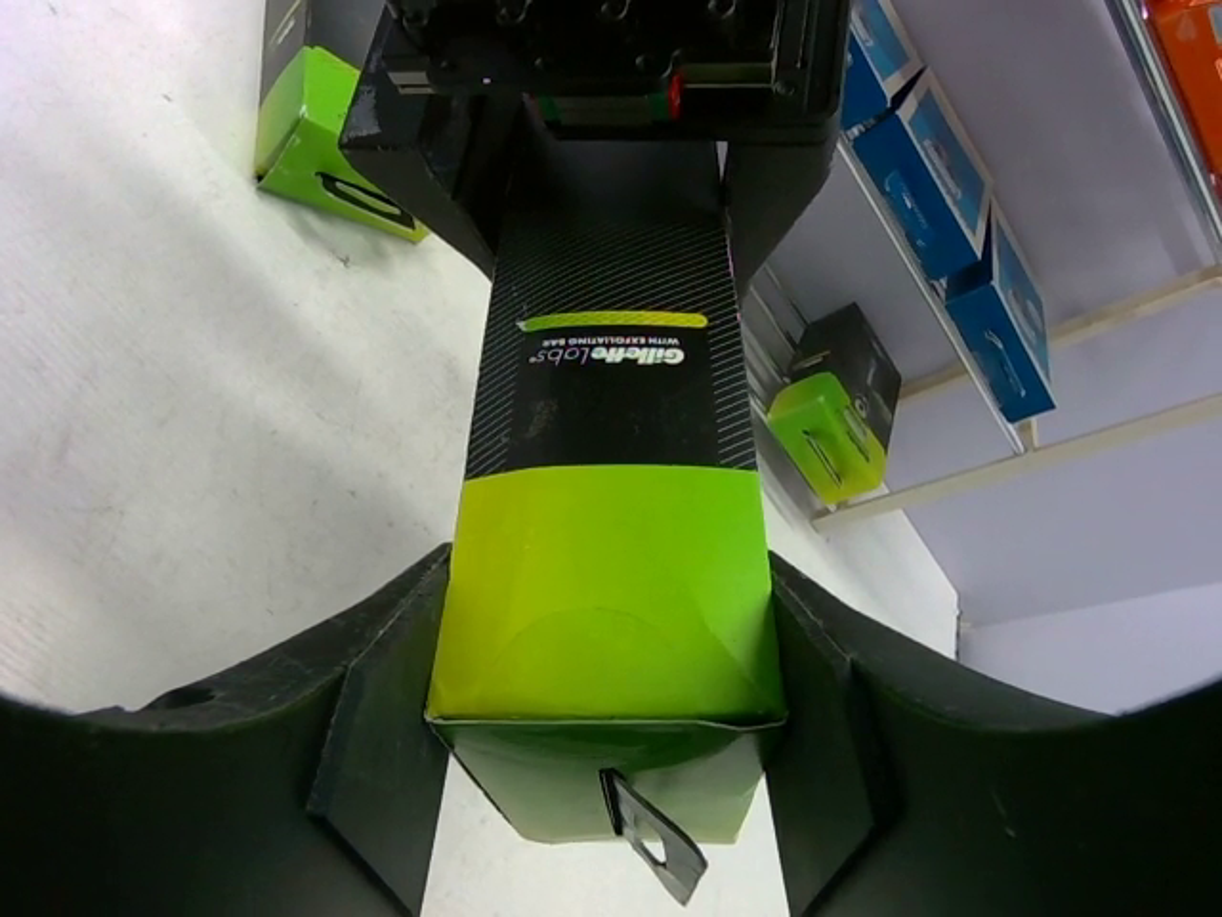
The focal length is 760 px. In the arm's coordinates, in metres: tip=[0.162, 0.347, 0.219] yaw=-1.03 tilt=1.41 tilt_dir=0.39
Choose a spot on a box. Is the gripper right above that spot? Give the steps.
Box: at (919, 153)
Going straight down, the gripper lands at: (592, 550)
Error right in the image ≈ 0.279 m
Error up in the image ≈ 0.338 m
Image right, in the arm's axes = (cos(yaw), sin(yaw)) = (cos(-1.03), sin(-1.03)) = (0.515, -0.857)
Image up, in the arm's axes = (-sin(yaw), cos(yaw)) = (0.857, 0.515)
Move = error right × image right + error up × image up = 0.279 × (0.515, -0.857) + 0.338 × (0.857, 0.515) = (0.433, -0.065) m
New position = tip + move = (0.162, 0.347) + (0.433, -0.065) = (0.595, 0.282) m
Length of the move = √(0.433² + (-0.065)²) = 0.438 m
Lined up (within 0.02 m)? 0.438 ≥ 0.02, so no
